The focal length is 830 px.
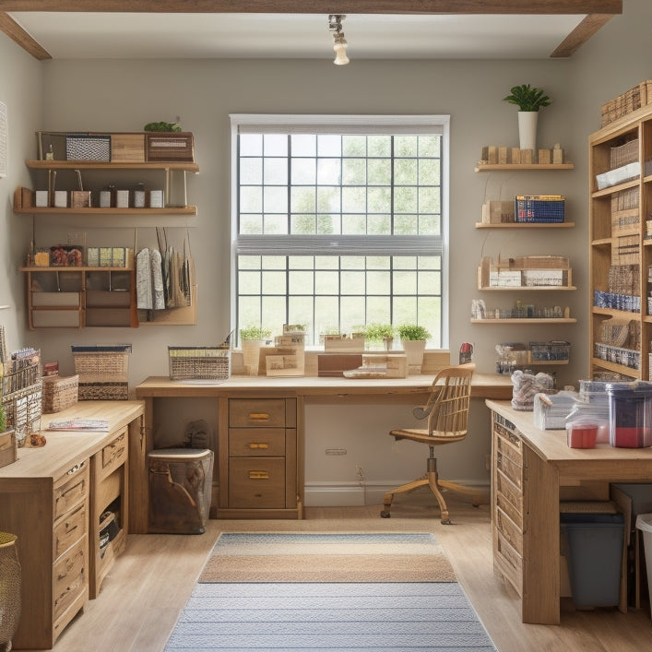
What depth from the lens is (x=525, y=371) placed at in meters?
6.22

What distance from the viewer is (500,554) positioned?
450cm

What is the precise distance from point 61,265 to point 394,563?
314cm

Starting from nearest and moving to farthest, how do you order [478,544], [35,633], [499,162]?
[35,633]
[478,544]
[499,162]

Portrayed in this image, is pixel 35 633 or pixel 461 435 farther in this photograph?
pixel 461 435

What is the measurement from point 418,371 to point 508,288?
35.6 inches

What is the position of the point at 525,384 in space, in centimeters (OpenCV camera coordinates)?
(111, 32, 459)

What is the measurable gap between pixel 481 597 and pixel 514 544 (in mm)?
354

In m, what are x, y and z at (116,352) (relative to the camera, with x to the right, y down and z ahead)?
(-1.46, 0.19, 5.75)

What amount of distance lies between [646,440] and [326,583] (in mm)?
1862

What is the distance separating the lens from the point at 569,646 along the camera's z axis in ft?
12.0

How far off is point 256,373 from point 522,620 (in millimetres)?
2890

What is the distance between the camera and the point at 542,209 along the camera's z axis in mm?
6090

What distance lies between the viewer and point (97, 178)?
618 cm

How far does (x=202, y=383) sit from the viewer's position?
5802 millimetres

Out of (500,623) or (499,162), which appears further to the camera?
(499,162)

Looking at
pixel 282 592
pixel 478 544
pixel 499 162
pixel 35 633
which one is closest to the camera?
pixel 35 633

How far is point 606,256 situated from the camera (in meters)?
5.54

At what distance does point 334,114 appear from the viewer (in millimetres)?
6215

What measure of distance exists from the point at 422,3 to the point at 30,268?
126 inches

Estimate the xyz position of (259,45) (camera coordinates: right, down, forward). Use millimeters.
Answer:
(-475, -2006, 5895)

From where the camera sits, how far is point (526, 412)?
459cm
